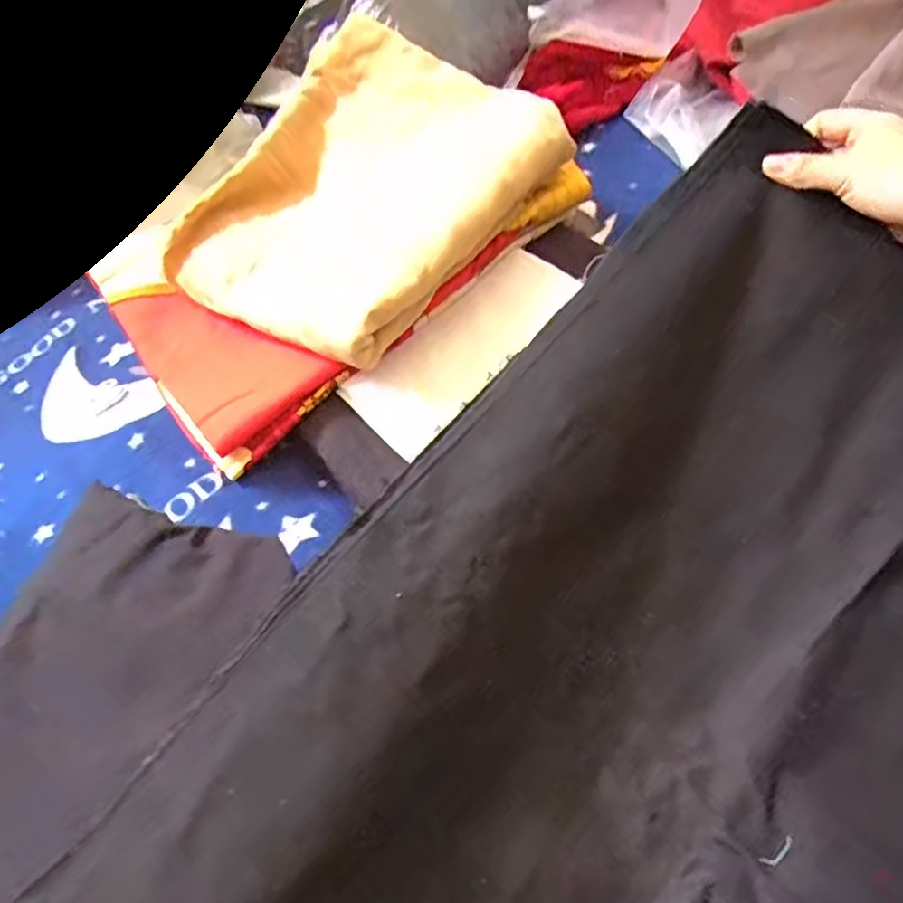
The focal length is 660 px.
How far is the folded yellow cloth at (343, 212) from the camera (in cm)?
51.6
